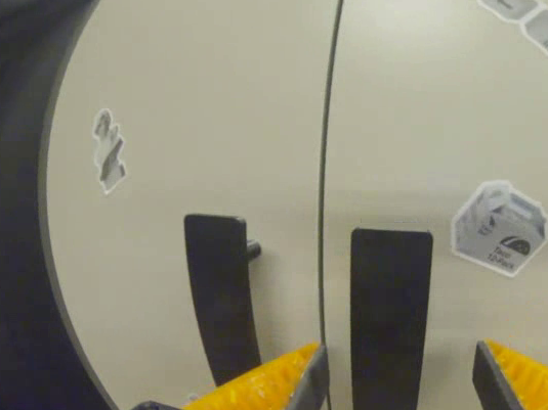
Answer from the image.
Along the viewing direction, how far away is the point at (x=443, y=147)? Around 130 mm
Which is farther out, the point at (x=461, y=225) or the point at (x=165, y=243)? The point at (x=165, y=243)
What's the camera depth reading for the point at (x=386, y=334)? Around 122 mm
What's the depth of the point at (x=145, y=229) in this frame? Around 195 mm
Is it the case that the point at (x=261, y=13) lies farther from the camera than the point at (x=508, y=82)? Return a boolean. True
